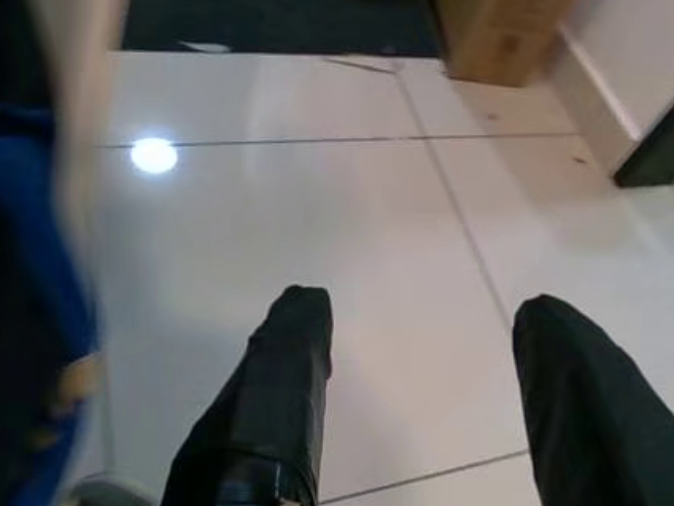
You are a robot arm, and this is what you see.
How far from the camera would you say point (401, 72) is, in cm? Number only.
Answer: 124.8
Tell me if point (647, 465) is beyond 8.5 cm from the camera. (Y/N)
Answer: N
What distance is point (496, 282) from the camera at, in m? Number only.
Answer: 1.010
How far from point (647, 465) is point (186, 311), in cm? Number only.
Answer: 82.6
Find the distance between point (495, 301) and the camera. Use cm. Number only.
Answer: 98.5
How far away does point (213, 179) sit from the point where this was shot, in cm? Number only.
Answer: 98.8
